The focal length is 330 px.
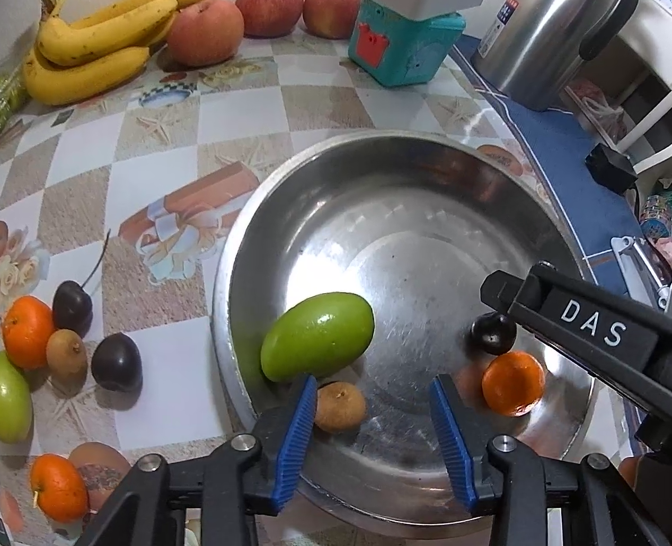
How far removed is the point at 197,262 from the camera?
17.4 cm

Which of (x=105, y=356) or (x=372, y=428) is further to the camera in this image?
(x=372, y=428)

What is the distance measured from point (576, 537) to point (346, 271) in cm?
16.7

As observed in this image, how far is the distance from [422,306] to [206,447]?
0.144m

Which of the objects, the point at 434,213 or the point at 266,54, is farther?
the point at 266,54

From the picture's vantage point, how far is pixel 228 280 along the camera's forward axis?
0.460 feet

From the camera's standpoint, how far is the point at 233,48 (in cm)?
24.2

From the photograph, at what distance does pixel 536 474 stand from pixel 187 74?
1.135 ft

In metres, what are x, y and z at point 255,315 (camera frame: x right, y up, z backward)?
(-0.038, -0.020, -0.152)

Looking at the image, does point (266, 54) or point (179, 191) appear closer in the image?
point (179, 191)

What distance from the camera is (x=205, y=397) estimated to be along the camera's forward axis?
0.147 meters

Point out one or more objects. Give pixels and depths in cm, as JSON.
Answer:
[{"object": "orange", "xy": [513, 382], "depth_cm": 14.7}, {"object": "desk", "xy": [164, 166], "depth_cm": 19.3}, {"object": "small brown fruit", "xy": [339, 406], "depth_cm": 13.5}, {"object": "steel basin", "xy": [344, 198], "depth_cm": 19.9}, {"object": "green mango", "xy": [317, 336], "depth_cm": 13.7}]

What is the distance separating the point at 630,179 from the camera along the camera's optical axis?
27.6cm

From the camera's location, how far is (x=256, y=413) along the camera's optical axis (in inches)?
4.71

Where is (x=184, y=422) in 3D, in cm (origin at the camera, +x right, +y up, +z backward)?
(-7.8, -7.3, -14.0)

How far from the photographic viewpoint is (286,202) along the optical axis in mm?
173

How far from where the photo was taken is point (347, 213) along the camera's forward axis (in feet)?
0.655

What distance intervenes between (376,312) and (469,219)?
0.103 m
